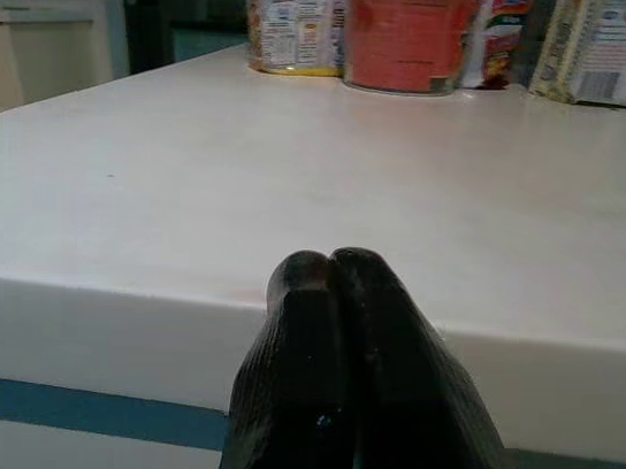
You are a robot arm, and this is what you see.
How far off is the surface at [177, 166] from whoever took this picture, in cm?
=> 21 cm.
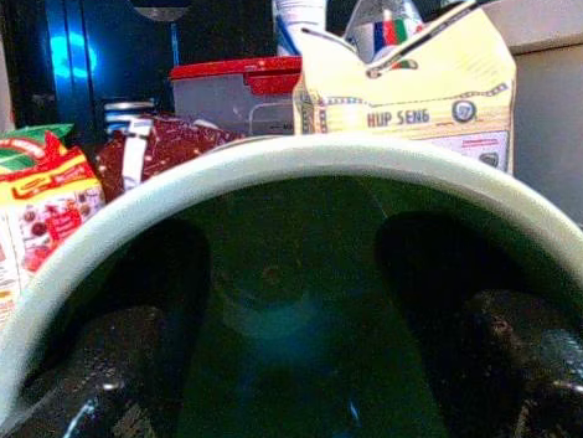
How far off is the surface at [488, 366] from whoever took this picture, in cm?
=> 6 cm.
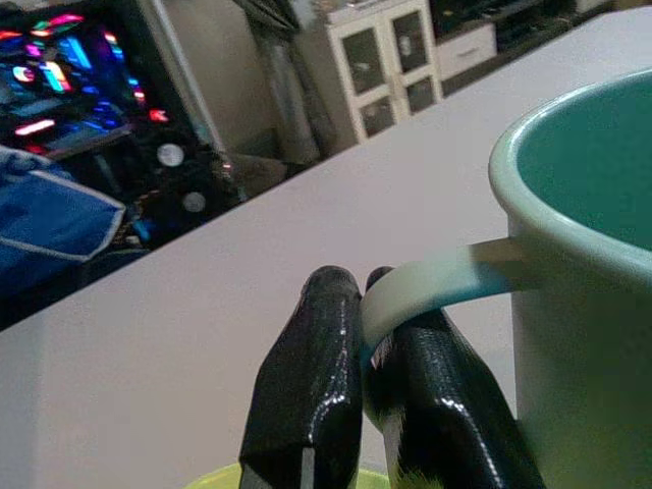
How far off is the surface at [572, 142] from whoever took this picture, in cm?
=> 10 cm.
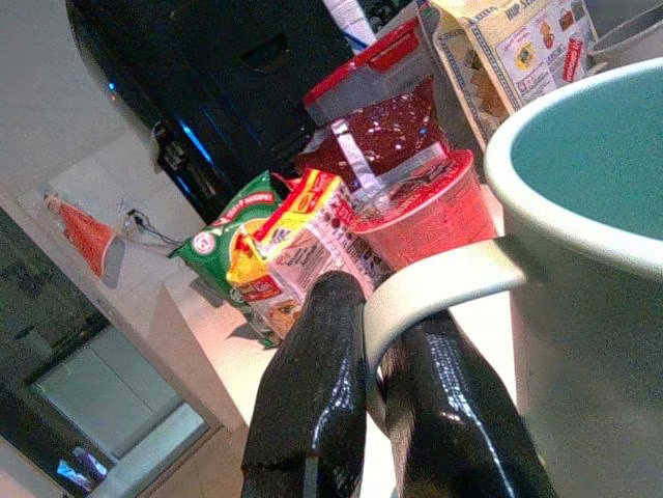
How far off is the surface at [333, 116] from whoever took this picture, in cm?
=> 56 cm.
